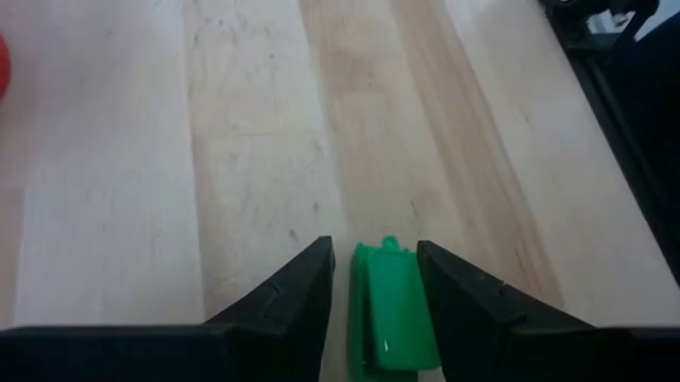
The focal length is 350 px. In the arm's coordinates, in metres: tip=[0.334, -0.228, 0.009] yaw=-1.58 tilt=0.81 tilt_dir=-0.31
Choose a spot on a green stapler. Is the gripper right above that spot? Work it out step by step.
Green stapler: at (391, 311)
Going straight down, the gripper lands at: (374, 254)
Error right in the image ≈ -0.001 m
Error up in the image ≈ -0.019 m
Image right, in the arm's axes = (cos(yaw), sin(yaw)) = (cos(-1.58), sin(-1.58)) = (-0.009, -1.000)
Image up, in the arm's axes = (-sin(yaw), cos(yaw)) = (1.000, -0.009)
Move = error right × image right + error up × image up = -0.001 × (-0.009, -1.000) + (-0.019) × (1.000, -0.009) = (-0.019, 0.001) m
New position = tip + move = (0.334, -0.228) + (-0.019, 0.001) = (0.315, -0.227) m
Length of the move = √((-0.019)² + 0.001²) = 0.019 m
Lined up (within 0.02 m)? 0.019 < 0.02, so yes
